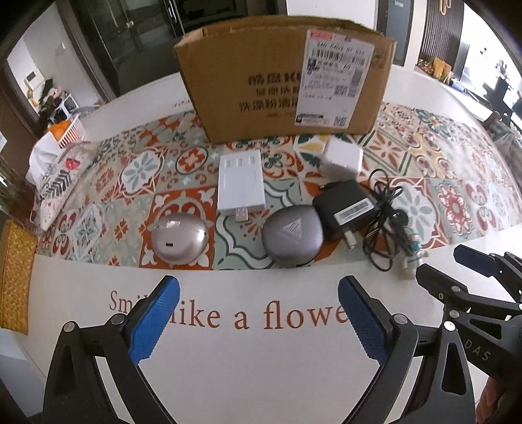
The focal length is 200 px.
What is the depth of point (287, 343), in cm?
15.0
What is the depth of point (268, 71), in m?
0.16
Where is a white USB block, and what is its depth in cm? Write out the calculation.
Location: (240, 184)
Edge pixels: (217, 188), (263, 183)
Size in the image = sqrt((263 - 217)^2 + (188 - 183)^2) = 46 px
Real size: about 4.8 cm
Distance = focal length * real size / size in the image = 200 * 4.8 / 46 = 20.9 cm
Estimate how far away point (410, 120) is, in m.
0.26
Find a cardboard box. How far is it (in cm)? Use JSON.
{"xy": [241, 68], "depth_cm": 15.7}
